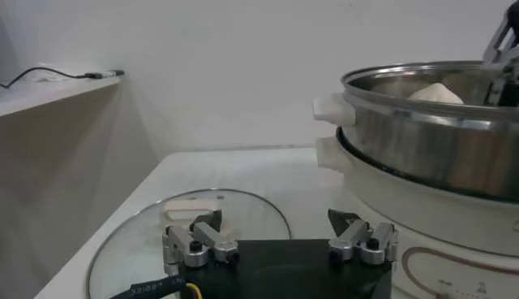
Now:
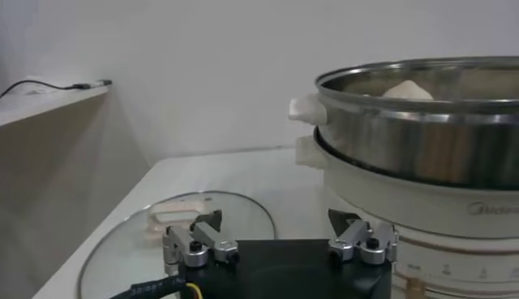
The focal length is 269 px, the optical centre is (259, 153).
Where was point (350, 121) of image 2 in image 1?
[382, 124]
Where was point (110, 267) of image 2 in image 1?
[119, 264]
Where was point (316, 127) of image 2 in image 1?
[339, 128]
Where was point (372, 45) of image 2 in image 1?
[394, 44]
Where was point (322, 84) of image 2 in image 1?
[349, 83]
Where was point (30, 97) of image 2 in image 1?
[41, 84]
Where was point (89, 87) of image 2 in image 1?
[101, 77]
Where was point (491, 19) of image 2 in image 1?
out of view
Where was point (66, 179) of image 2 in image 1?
[75, 169]
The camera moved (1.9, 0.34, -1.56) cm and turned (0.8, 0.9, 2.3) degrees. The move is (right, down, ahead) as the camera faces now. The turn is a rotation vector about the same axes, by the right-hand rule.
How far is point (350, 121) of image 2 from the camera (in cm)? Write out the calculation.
Match in image 1: (382, 124)
Lens distortion: small
Corrected for the turn = (382, 124) rotated by (-0.8, -0.9, -2.3) degrees = (376, 123)
Disparity in x = 376 - 350 = 26 px
Pixels from centre = 376 - 259 = 117 px
Depth = (focal length * move right - pixels from centre * move ahead) / disparity = (269 * 1.9 - 117 * (-1.56)) / 26 = (511.1 - (-182.52)) / 26 = 693.62 / 26 = 26.7 cm
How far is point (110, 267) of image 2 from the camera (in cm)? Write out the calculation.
Match in image 1: (119, 264)
Lens distortion: small
Corrected for the turn = (119, 264) rotated by (-0.8, -0.9, -2.3) degrees = (117, 275)
Disparity in y = 275 - 267 = 8 px, too small to triangulate
Depth: about 38.1 cm
